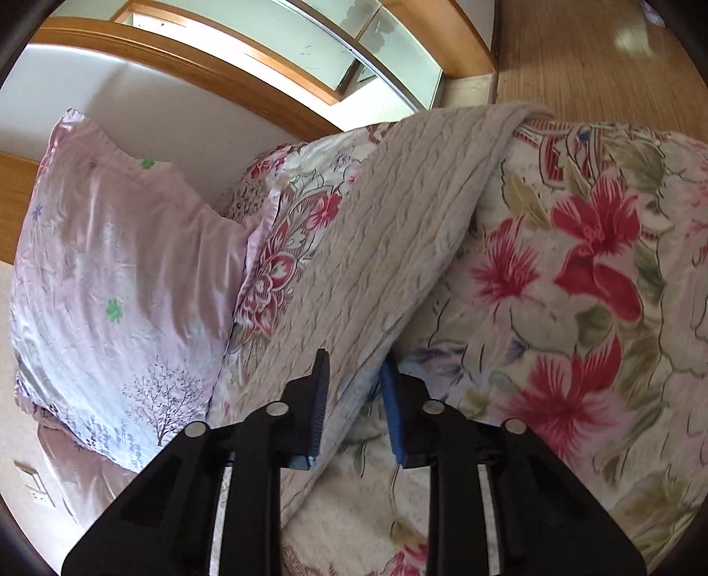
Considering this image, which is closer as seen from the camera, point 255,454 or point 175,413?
point 255,454

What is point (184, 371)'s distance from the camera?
0.176 meters

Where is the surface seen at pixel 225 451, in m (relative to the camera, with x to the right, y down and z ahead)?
(-0.039, 0.048, 0.068)

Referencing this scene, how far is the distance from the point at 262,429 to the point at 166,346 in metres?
0.143

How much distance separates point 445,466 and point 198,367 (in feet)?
0.629

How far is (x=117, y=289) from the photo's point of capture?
0.499 feet

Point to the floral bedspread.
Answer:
[575,288]

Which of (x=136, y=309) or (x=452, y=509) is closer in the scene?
(x=452, y=509)

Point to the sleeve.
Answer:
(398, 247)

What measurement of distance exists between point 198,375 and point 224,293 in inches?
2.77

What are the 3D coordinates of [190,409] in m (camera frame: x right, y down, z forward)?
(-0.138, 0.098, 0.189)

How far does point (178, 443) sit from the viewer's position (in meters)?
0.061

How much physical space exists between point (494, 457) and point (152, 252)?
23.2 centimetres

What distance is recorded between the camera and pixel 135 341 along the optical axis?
0.499ft

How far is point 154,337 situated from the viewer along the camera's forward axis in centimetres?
15.9

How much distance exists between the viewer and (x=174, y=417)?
18.0 cm

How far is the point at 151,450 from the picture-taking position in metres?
0.177

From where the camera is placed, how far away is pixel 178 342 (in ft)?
0.551

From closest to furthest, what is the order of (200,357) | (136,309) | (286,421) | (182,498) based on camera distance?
(182,498)
(286,421)
(136,309)
(200,357)
